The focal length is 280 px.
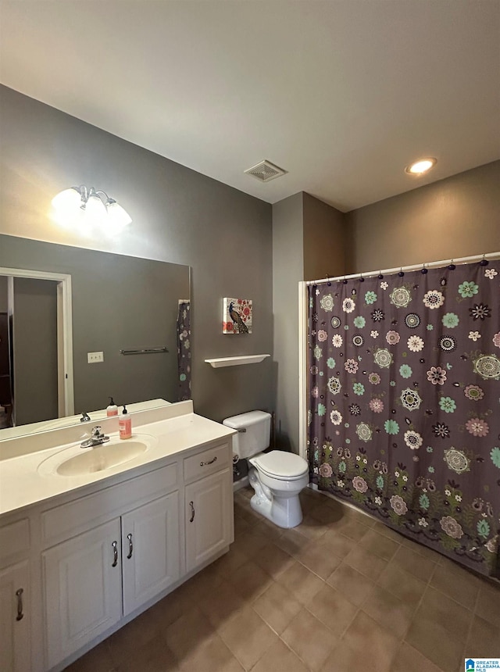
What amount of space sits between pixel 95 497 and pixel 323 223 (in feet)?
8.45

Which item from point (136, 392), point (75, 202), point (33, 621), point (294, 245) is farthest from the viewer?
point (294, 245)

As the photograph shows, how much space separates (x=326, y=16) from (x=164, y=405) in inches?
81.5

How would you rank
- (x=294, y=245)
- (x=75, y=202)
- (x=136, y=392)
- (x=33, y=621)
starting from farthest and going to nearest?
(x=294, y=245) > (x=136, y=392) > (x=75, y=202) > (x=33, y=621)

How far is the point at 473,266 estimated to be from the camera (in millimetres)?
1558

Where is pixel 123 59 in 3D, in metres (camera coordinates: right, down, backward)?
(-0.55, -1.21, -1.23)

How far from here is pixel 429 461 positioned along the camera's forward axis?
1.75 meters

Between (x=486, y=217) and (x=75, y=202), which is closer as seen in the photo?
(x=75, y=202)

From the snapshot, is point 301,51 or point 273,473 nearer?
point 301,51

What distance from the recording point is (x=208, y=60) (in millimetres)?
1238

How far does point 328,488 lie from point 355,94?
2608mm

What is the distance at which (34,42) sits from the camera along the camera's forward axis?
1.16 m

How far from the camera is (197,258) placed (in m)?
2.12

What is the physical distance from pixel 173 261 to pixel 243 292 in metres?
0.66

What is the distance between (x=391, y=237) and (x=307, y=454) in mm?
2047

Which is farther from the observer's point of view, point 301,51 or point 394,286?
point 394,286

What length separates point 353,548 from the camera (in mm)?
1783

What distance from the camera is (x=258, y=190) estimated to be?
7.79 feet

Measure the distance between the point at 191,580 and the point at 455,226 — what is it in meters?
2.97

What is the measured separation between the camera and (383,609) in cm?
139

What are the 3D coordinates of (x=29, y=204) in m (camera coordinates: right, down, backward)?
(-1.12, -0.67, -1.43)

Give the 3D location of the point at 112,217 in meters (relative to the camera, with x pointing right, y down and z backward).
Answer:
(-0.81, -0.70, -1.66)

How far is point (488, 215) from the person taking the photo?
2.01 metres
